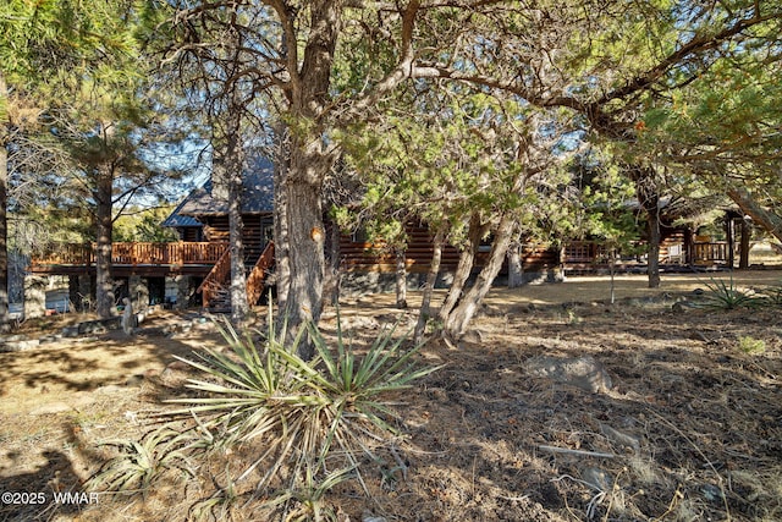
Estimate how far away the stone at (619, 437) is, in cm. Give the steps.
Edge pixels: (599, 428), (640, 448)
Real span ≈ 36.9 cm
Apparent span = √((640 - 599)² + (448 - 428)²) = 46 px
Focal length ≈ 410 px
Distance from the camera = focal length · real span / apparent span = 410 · 36.9 / 46 = 328.9 cm
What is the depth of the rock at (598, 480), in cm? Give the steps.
Edge pixels: (582, 471), (611, 486)
Real span ≈ 22.9 cm
Apparent span = √((611 - 582)² + (486 - 471)²) = 33 px
Distance from the camera = focal length · real span / apparent span = 410 · 22.9 / 33 = 284.5 cm
